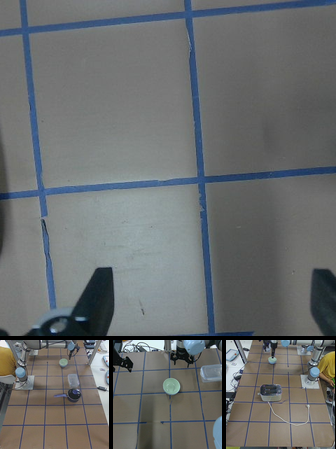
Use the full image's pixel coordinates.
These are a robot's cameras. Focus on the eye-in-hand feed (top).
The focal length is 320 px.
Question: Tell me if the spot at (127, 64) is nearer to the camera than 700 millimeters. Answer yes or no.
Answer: yes

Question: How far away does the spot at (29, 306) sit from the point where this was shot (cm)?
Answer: 50.5

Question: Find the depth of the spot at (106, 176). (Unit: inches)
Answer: 19.0

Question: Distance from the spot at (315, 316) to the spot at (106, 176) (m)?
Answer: 0.381

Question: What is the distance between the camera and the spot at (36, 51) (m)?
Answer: 0.479

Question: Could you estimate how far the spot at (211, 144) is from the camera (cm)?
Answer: 47.0

